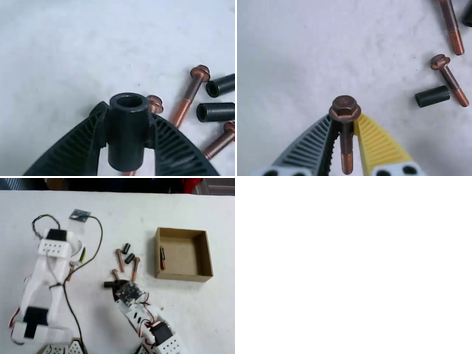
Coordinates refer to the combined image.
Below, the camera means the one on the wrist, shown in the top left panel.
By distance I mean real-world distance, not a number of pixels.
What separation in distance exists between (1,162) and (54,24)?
142 mm

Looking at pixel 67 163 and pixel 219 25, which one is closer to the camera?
pixel 67 163

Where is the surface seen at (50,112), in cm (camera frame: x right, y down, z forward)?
(-5.5, 2.0, 20.5)

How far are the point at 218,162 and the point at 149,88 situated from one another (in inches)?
3.61

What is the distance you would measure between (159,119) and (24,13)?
0.198 metres

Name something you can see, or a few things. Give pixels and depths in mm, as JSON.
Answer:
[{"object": "black sleeve", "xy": [127, 136], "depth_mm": 120}]

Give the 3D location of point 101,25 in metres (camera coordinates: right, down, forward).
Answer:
(-0.018, -0.070, 0.270)

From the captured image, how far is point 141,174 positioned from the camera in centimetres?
19.4

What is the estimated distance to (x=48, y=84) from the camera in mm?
218

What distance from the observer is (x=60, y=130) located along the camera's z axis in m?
0.199

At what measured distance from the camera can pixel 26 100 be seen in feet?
0.677

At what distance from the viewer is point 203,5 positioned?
0.335 metres

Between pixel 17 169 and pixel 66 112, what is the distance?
0.055 meters

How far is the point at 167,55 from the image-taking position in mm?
268

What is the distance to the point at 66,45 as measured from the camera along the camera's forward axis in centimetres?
24.4

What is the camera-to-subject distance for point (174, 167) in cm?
8.9

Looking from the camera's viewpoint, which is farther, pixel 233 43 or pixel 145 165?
pixel 233 43

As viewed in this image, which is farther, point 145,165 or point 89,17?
point 89,17
